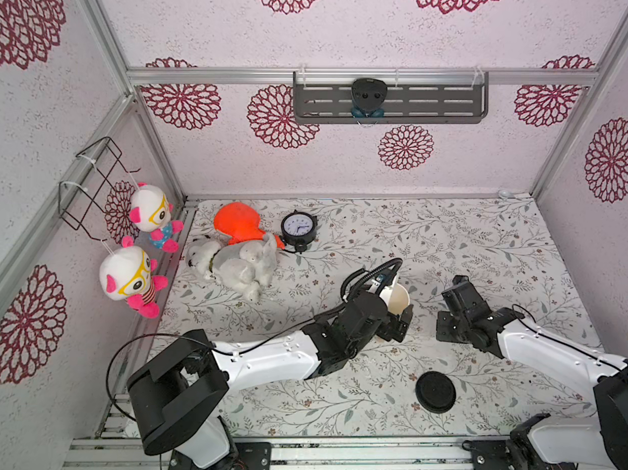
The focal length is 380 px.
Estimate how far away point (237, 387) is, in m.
0.493
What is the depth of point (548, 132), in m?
1.103
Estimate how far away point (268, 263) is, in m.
0.986
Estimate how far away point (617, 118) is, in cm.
92.0
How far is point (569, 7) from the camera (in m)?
0.844
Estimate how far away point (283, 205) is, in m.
1.223
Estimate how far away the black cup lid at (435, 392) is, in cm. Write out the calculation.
Real span ≈ 9.3 cm
Edge pixels: (414, 392), (456, 392)
Span in pixels = 456 − 414 = 42 px
Depth = focal length × real span / span in pixels = 380 × 9.3 / 42 = 84.1 cm
